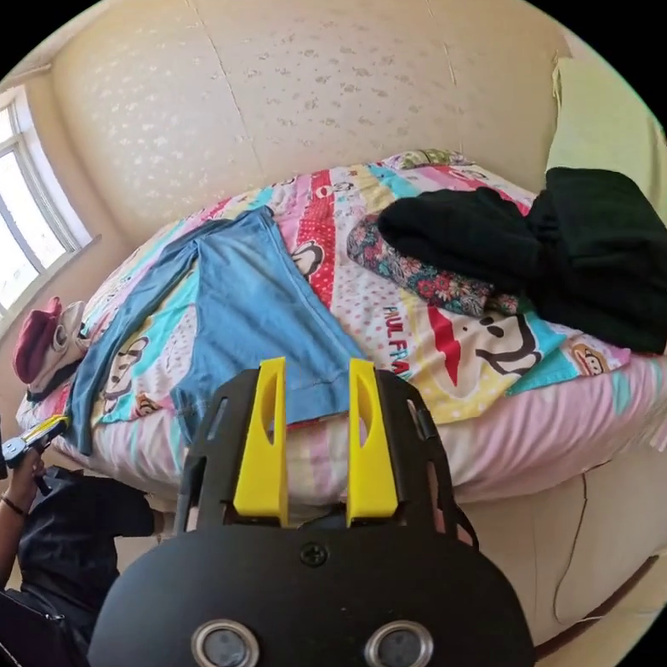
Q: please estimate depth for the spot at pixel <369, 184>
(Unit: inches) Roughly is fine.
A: That's 40 inches.
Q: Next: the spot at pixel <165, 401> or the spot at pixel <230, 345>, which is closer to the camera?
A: Going with the spot at pixel <165, 401>.
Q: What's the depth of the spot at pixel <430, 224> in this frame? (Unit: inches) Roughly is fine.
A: 13 inches, roughly.
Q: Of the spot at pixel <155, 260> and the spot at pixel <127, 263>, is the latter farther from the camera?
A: Yes
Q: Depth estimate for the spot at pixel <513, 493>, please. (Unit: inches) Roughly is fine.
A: I'd estimate 10 inches.
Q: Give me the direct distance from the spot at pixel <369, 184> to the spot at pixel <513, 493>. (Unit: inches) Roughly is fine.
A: Just about 47 inches.
